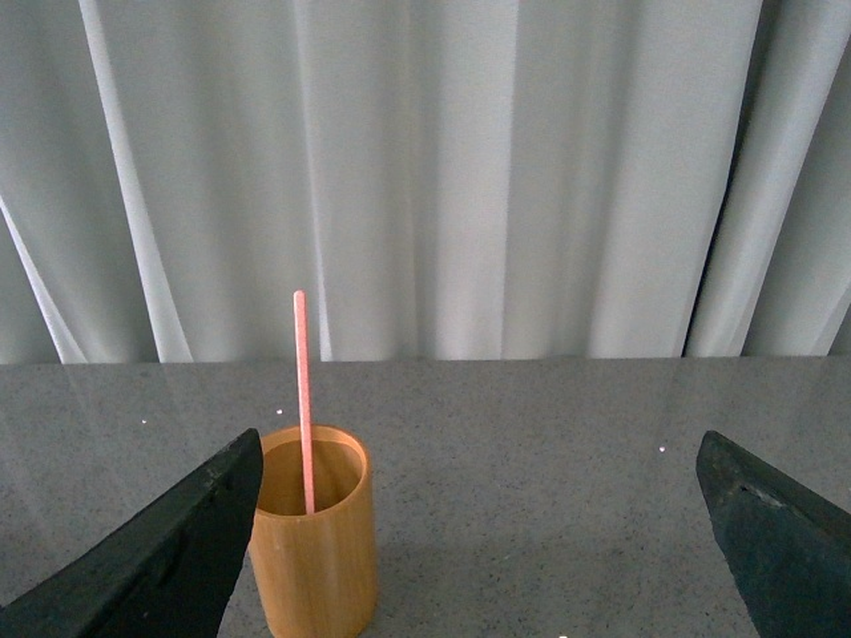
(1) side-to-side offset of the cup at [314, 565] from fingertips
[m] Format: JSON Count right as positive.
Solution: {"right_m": -0.072}
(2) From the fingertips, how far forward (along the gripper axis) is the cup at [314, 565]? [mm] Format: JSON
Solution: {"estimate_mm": 116}
